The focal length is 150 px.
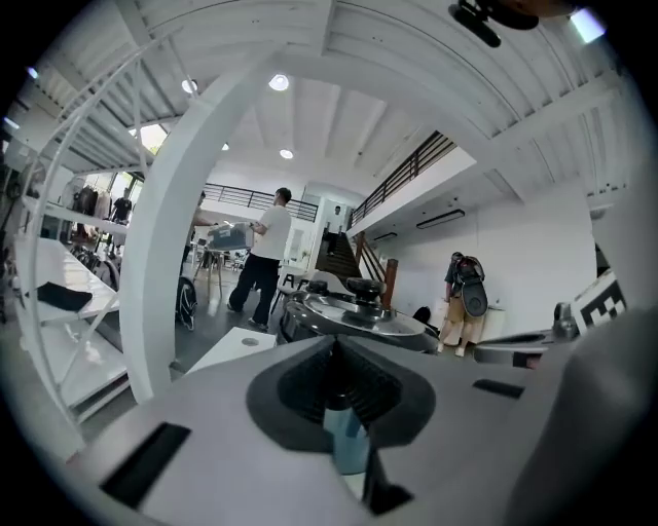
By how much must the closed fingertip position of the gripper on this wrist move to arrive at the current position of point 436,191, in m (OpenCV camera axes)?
(1.636, -1.169, 1.963)

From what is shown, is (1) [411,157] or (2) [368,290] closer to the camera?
(2) [368,290]

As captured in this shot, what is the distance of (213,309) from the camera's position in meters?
1.709

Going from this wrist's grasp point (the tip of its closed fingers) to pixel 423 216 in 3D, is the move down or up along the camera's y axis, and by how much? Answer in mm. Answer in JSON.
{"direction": "up", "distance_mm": 1146}

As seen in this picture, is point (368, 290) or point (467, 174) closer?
point (368, 290)

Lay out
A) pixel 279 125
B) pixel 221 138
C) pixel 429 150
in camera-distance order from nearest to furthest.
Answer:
pixel 221 138, pixel 429 150, pixel 279 125

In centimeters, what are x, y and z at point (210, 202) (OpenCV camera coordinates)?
(-491.5, -236.7, 505.9)

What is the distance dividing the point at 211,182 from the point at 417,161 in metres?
7.372

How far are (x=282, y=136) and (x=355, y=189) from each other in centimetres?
380.6

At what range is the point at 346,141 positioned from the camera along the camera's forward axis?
504.4cm

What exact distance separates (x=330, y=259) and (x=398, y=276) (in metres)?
2.075

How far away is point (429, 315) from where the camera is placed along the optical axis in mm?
3002

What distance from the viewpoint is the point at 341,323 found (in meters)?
0.168

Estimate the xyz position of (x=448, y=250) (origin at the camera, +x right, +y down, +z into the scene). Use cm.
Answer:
(248.6, -24.8, 287.4)

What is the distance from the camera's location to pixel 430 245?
3.422 meters

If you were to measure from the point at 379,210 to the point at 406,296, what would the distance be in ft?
7.828

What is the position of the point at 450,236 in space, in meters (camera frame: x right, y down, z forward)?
(2.555, -0.540, 2.869)

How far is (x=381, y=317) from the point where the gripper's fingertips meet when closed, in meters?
0.118

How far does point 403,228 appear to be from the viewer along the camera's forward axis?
4263 millimetres

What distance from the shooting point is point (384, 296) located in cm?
278.5

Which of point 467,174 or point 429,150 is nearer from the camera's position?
point 467,174

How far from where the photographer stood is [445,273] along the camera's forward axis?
9.325 feet

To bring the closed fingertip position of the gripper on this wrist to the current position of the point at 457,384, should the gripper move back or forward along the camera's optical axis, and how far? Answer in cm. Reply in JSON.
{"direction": "back", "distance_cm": 6.3}

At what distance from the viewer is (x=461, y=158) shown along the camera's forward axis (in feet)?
4.685

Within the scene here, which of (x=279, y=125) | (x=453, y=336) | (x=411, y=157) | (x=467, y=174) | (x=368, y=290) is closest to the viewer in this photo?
(x=368, y=290)

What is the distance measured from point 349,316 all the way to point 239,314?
85.84 inches

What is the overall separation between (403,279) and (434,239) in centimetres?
139.6
